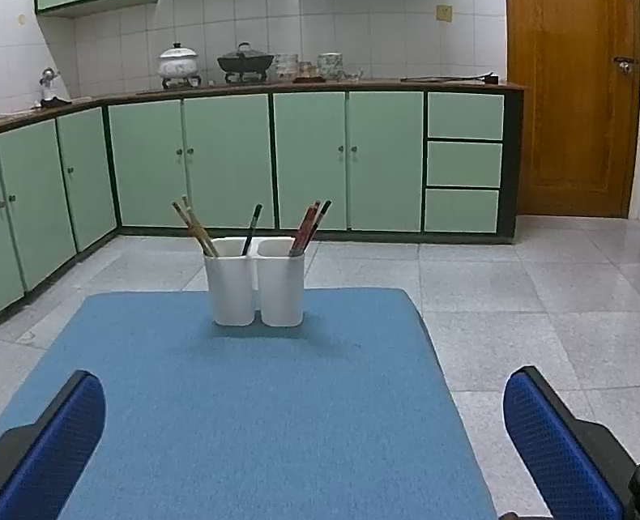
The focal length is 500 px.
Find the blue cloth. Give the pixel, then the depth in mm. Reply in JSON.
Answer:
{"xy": [240, 457], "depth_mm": 516}

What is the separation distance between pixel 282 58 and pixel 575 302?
180.3 cm

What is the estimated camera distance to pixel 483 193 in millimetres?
2340

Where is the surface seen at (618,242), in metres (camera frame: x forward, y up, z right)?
(2.394, 0.073, 1.652)

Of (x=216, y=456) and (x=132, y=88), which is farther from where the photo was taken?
(x=132, y=88)

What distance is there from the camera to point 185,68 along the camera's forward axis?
2519mm

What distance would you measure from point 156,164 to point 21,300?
103.3 centimetres

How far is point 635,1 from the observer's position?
226.4 cm

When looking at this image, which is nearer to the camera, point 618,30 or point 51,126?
point 51,126

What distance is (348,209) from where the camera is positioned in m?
2.478

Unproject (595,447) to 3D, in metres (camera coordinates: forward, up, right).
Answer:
(0.083, -0.038, 0.055)

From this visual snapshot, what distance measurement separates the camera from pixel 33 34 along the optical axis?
2.407m

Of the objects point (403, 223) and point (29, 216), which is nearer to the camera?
point (29, 216)

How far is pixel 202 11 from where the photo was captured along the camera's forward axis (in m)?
2.680

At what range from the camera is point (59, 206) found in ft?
6.967

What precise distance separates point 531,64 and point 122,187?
8.071ft

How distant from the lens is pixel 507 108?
2.155m

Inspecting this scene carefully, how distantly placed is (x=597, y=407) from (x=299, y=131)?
1.785 m
